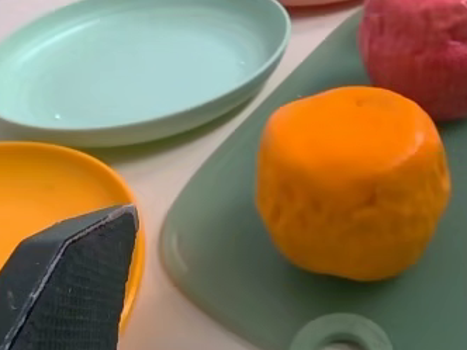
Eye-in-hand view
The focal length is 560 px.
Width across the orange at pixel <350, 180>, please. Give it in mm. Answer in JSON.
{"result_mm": 67}

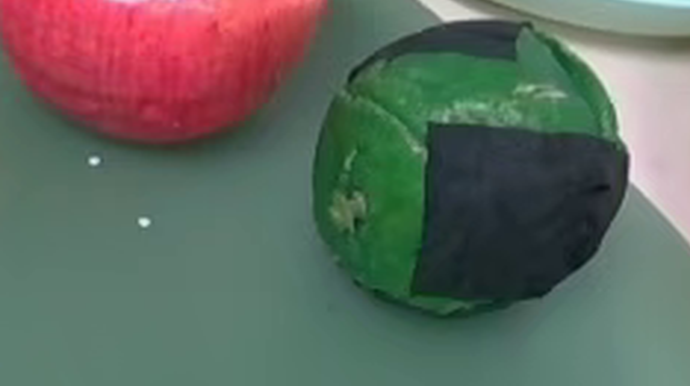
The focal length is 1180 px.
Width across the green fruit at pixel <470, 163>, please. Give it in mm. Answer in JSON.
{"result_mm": 59}

